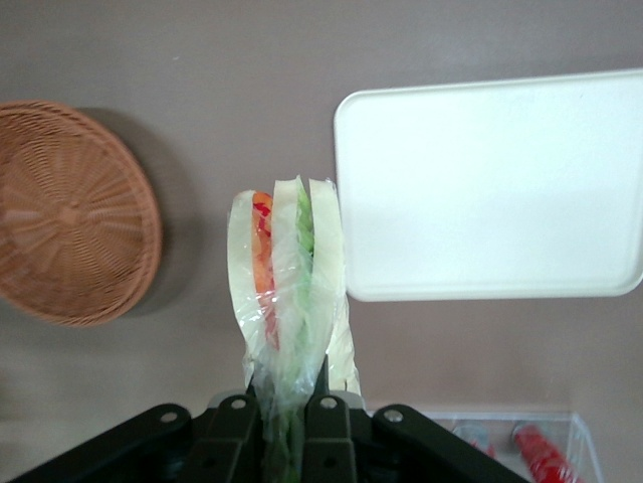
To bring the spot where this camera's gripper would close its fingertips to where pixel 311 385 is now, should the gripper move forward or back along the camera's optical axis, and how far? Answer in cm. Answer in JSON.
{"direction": "back", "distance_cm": 3.7}

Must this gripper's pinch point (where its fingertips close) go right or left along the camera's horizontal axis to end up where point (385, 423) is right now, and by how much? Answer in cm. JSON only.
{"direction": "right", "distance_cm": 2.9}

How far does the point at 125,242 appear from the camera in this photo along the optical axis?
533 mm

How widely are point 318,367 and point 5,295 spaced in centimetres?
59.3

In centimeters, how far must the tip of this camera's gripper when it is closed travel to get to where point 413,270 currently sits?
38.1

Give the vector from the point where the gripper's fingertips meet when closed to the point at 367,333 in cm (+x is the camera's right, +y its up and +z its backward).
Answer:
(7.3, -7.1, -39.3)

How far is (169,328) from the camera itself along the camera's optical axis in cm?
58.7

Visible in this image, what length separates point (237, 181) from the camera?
513 millimetres

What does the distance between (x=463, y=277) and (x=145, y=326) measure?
1.544ft

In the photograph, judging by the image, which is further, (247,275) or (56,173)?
(56,173)

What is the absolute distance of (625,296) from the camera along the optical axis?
504mm

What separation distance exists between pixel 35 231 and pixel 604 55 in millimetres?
752

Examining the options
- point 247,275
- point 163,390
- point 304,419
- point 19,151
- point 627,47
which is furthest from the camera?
point 163,390

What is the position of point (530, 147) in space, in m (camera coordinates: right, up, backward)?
(0.248, 0.119, -0.464)

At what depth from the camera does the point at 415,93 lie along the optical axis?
46.0 cm

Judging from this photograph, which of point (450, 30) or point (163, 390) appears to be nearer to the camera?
point (450, 30)

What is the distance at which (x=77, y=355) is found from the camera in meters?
0.62

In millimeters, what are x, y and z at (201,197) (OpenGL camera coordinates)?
(-165, 66, -524)

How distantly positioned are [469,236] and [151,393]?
54.4 cm

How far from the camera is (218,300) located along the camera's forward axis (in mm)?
565

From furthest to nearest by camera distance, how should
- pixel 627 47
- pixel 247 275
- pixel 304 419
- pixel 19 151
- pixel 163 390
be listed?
pixel 163 390, pixel 19 151, pixel 627 47, pixel 247 275, pixel 304 419

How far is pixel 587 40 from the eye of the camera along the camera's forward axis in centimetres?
42.9

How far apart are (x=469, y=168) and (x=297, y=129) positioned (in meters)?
0.22

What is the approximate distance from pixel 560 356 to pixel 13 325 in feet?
2.71

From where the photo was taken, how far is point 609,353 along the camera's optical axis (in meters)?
0.53

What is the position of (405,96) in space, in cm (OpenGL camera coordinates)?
(9.7, 17.9, -46.2)

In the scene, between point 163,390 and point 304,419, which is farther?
point 163,390
